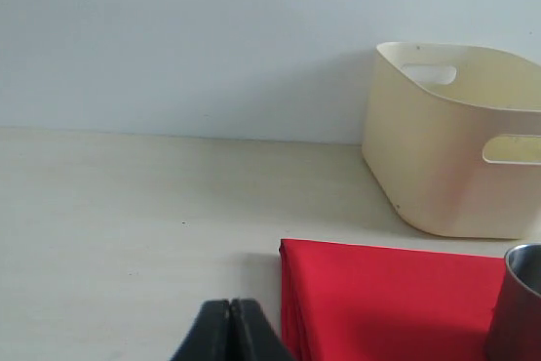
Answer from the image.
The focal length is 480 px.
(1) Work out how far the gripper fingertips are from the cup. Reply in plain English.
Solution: From the fingertips, the distance to the cup comes to 258 mm.
